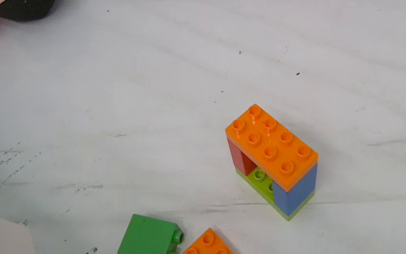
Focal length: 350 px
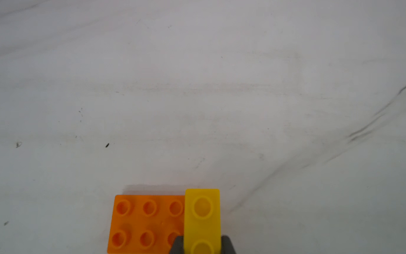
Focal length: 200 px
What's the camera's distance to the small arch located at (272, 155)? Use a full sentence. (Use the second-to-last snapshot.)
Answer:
The small arch located at (272, 155) has a depth from the camera of 23.5 cm.
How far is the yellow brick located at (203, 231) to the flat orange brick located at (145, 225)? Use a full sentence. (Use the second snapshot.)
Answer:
distance from the yellow brick located at (203, 231) to the flat orange brick located at (145, 225) is roughly 4.8 cm
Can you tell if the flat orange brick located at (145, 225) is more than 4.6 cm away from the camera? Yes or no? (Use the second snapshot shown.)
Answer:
yes
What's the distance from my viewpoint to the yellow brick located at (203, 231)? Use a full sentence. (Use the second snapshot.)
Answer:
The picture puts the yellow brick located at (203, 231) at a depth of 7.9 cm.
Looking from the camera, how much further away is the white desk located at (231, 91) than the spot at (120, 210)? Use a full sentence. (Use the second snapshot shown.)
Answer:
The distance from the camera to the white desk located at (231, 91) exceeds that to the spot at (120, 210) by 5.1 cm.
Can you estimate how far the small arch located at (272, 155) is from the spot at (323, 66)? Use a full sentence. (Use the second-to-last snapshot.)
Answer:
The spot at (323, 66) and the small arch located at (272, 155) are 15.7 cm apart.
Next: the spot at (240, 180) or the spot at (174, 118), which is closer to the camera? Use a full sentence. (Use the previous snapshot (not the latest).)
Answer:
Between the spot at (240, 180) and the spot at (174, 118), the lens is nearest to the spot at (240, 180).
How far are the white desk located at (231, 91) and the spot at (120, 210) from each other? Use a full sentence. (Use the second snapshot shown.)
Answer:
Going straight from the white desk located at (231, 91) to the spot at (120, 210) covers 11.4 cm.
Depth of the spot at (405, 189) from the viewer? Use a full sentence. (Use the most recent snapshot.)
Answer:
The distance from the camera to the spot at (405, 189) is 13.4 cm.
